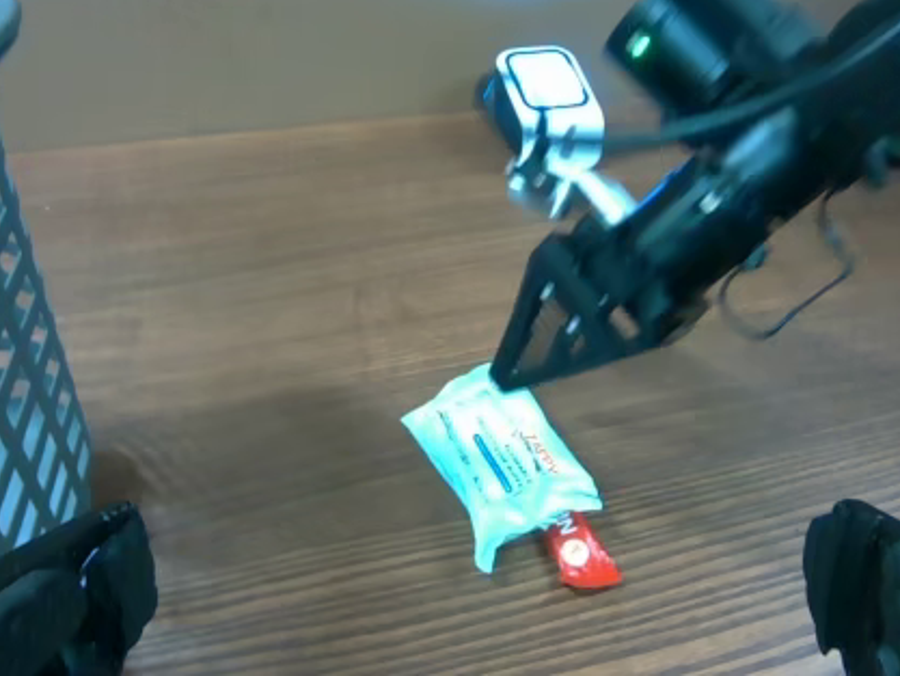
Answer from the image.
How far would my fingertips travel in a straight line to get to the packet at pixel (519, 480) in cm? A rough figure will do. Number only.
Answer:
31
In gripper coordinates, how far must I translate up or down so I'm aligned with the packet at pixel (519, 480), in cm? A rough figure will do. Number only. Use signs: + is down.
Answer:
20
